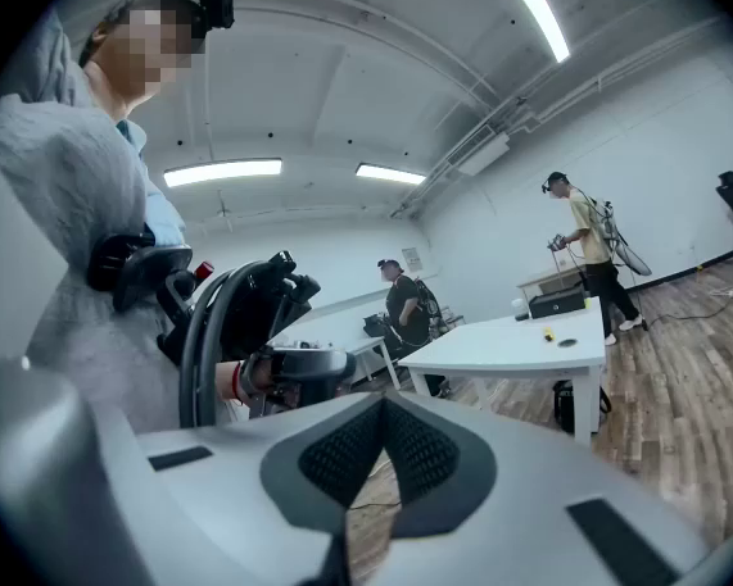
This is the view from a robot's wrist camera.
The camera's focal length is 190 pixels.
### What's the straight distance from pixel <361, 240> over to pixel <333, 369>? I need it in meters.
3.69 meters.

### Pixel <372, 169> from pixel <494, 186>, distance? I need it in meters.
2.29 meters.

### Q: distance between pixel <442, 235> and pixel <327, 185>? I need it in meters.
2.60 meters.

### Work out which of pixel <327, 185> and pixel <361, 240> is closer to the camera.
Pixel <327, 185>.

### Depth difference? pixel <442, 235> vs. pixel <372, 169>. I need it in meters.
1.72 meters.

